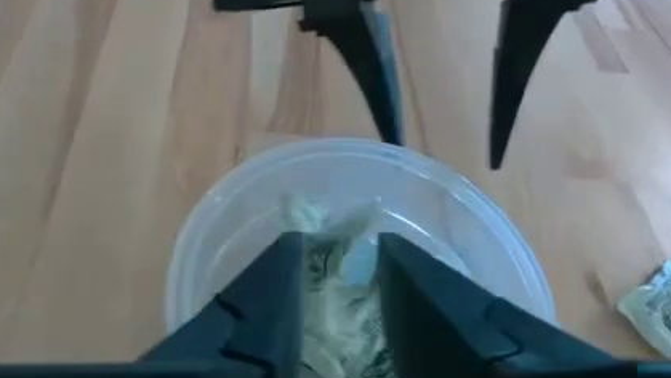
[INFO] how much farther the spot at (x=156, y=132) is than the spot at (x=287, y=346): 19.4 centimetres
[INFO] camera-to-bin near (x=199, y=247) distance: 14.0 centimetres
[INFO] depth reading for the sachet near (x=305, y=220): 16.9 centimetres
